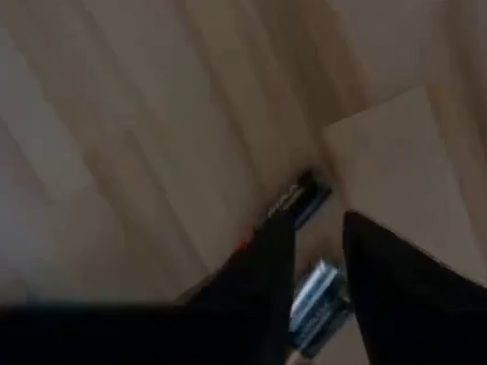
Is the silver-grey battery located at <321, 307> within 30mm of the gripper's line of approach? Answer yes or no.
No.
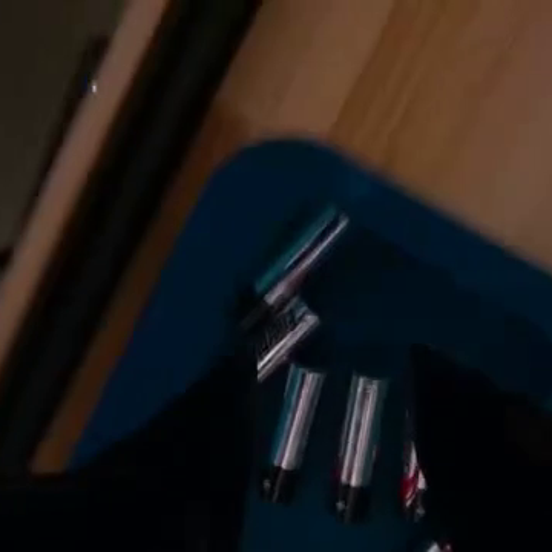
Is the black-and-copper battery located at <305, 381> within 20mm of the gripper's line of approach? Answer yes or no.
No.
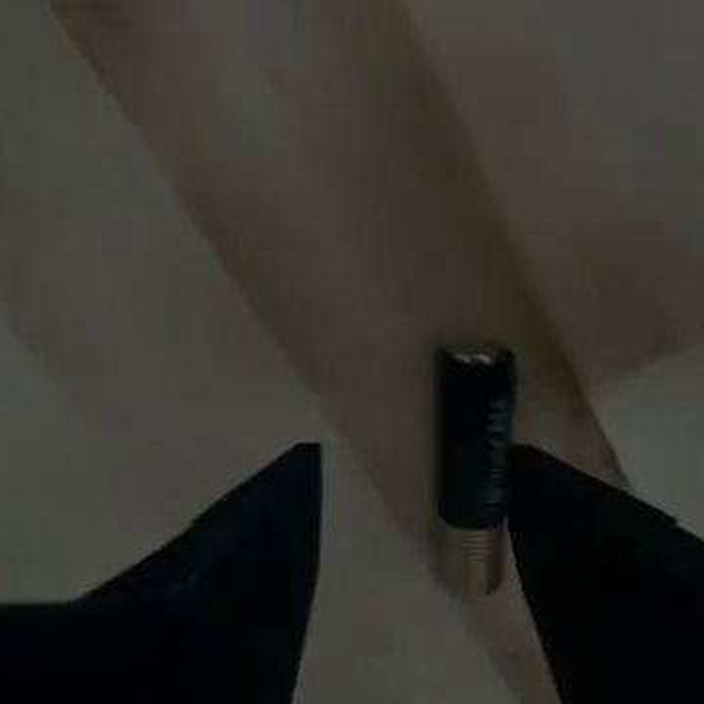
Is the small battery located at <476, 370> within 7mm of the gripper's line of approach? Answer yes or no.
No.
